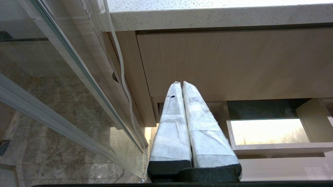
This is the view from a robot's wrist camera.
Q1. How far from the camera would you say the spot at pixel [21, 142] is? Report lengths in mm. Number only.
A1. 1011

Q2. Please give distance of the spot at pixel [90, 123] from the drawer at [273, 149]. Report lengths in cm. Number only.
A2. 63.8

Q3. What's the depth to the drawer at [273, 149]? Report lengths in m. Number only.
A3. 0.635

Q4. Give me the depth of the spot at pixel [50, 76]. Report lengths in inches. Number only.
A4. 9.9

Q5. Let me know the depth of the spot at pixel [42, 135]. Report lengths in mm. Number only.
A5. 1025

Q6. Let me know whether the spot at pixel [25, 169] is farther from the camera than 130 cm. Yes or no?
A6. no

